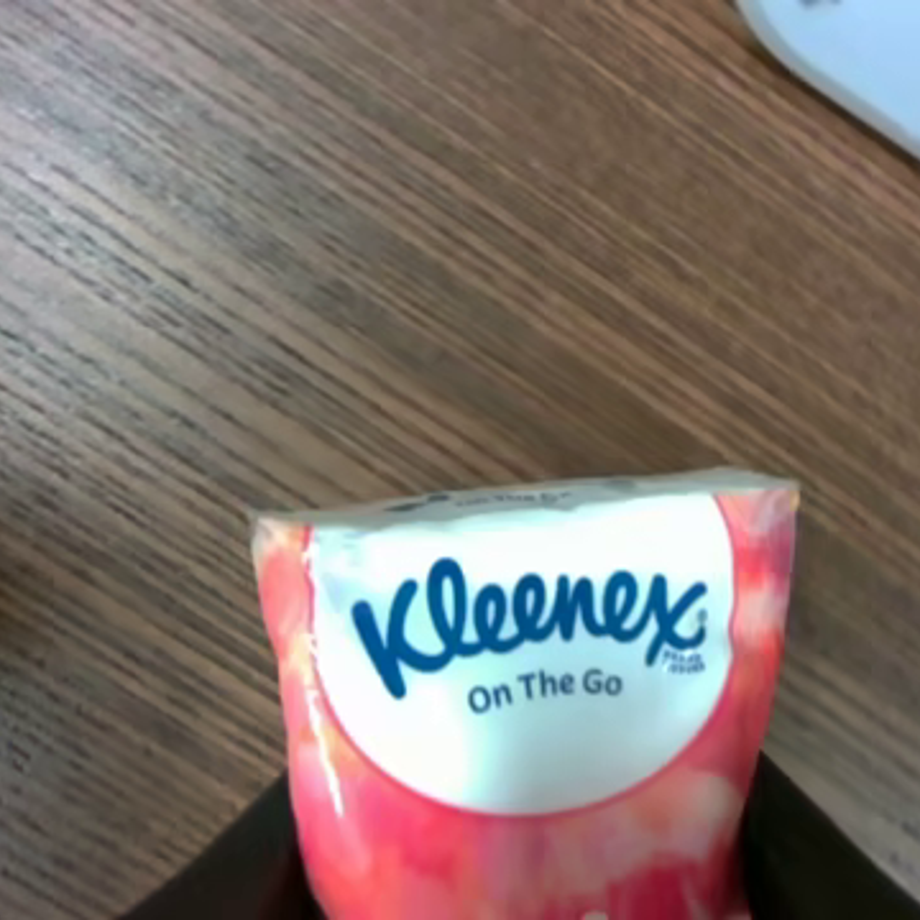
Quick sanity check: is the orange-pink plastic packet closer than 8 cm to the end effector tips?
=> Yes.
